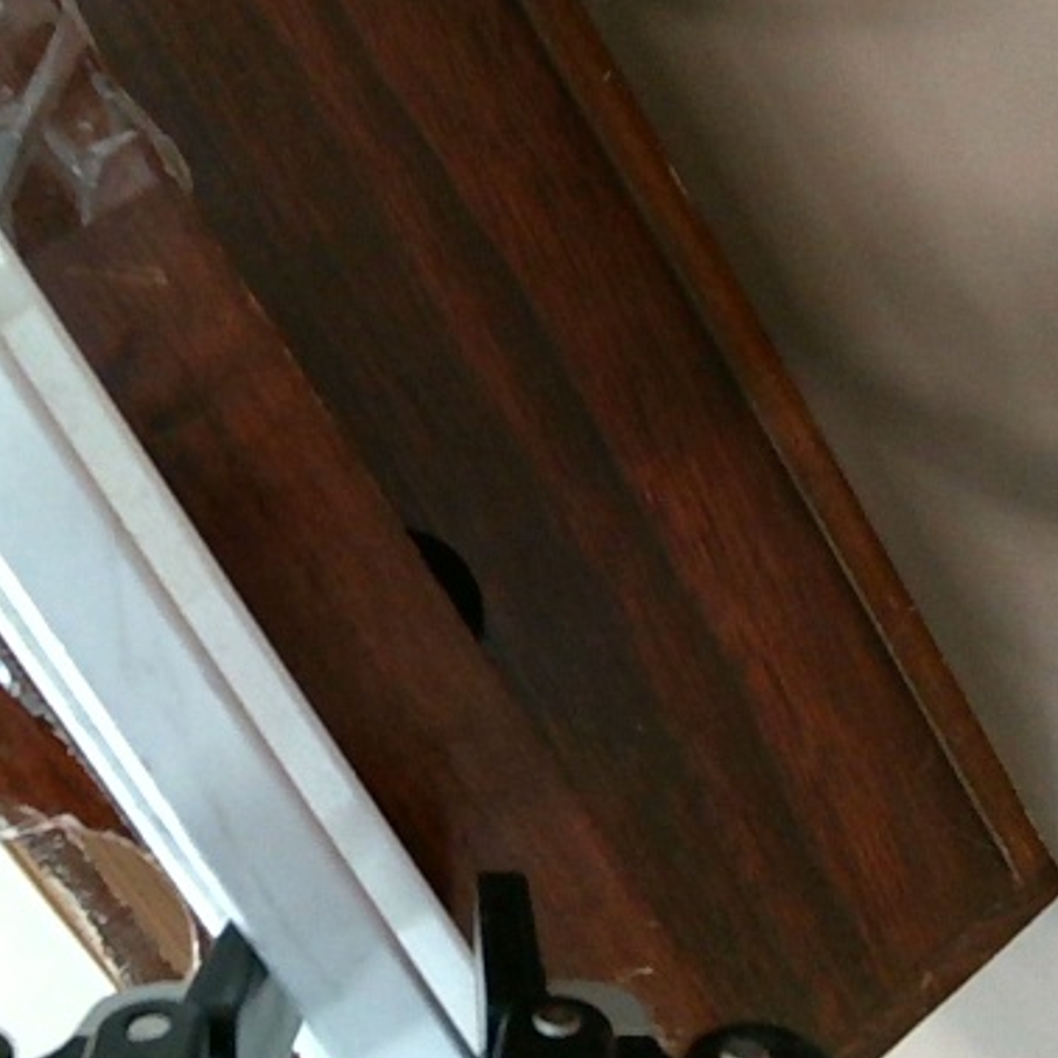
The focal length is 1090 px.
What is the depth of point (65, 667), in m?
0.13
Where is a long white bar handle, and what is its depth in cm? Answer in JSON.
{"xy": [85, 586], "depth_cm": 12.9}
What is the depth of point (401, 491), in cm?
25.3
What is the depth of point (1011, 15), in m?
0.16
